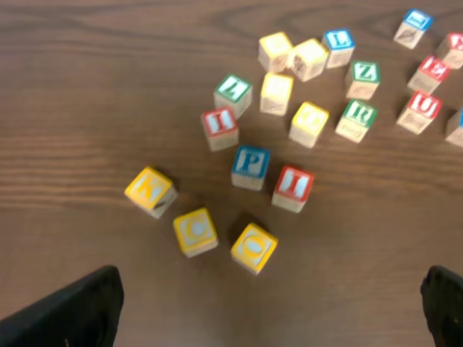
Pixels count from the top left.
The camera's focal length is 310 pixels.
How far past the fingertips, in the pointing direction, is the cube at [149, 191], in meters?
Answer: about 0.171 meters
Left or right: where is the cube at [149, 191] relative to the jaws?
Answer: left
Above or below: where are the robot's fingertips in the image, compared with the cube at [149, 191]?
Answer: below
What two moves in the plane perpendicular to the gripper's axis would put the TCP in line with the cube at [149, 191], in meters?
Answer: 0.106 meters left; 0.064 meters down
